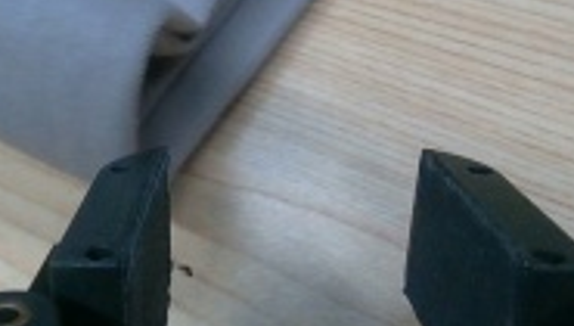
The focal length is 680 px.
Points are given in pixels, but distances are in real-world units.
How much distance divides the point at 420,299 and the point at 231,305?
0.04m

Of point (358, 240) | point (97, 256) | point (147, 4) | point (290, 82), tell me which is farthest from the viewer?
point (290, 82)

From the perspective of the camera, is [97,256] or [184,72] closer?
[97,256]

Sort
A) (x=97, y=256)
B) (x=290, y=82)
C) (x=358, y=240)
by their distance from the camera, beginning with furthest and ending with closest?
(x=290, y=82)
(x=358, y=240)
(x=97, y=256)

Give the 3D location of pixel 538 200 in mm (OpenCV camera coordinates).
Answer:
(48, 7, 135)

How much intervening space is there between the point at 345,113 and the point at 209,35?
1.42 inches

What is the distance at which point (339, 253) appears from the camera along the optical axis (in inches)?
5.22

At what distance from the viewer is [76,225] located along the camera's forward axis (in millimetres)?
78

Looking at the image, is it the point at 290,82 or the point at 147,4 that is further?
the point at 290,82

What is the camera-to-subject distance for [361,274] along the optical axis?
0.13 m

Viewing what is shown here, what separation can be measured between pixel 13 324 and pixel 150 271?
0.02m

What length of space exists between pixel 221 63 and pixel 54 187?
0.153ft

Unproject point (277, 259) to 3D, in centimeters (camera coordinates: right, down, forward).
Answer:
(-0.2, 1.9, 13.2)

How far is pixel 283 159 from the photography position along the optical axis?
0.14 metres

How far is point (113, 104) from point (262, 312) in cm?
5.0

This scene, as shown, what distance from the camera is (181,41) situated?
12.2 centimetres

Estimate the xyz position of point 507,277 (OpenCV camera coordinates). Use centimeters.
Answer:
(2.3, 1.2, 7.5)

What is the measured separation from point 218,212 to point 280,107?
29 mm

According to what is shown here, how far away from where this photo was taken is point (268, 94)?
0.15 metres

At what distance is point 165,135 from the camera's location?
0.475ft

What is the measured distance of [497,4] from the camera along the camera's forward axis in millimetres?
161

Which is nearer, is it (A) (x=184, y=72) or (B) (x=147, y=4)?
(B) (x=147, y=4)

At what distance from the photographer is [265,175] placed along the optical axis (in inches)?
5.61
